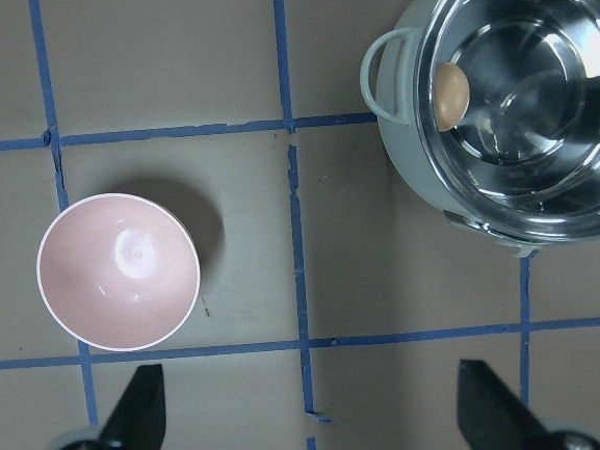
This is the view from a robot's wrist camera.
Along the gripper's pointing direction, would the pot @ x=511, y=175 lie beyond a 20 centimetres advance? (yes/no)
Yes.

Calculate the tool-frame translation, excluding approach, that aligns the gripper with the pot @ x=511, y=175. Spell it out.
Right twenty-one centimetres and up five centimetres.

